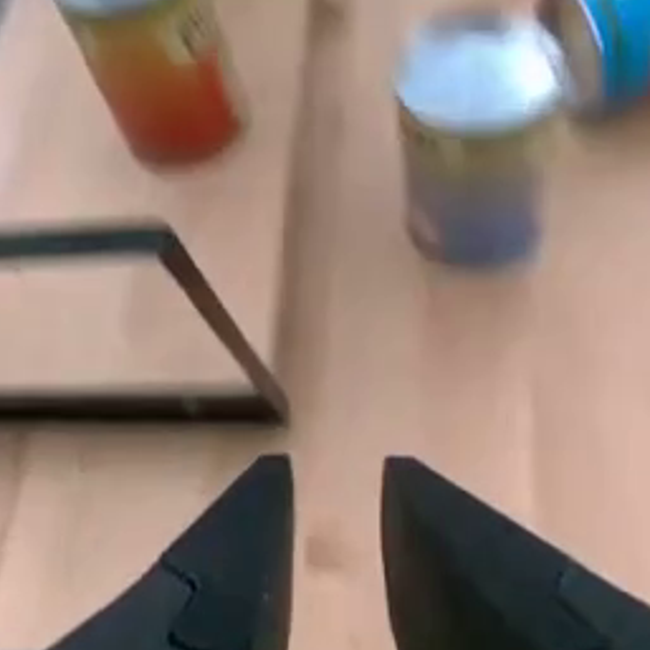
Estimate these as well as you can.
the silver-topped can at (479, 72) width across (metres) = 0.059
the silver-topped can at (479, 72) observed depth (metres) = 0.333
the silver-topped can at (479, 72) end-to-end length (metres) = 0.113
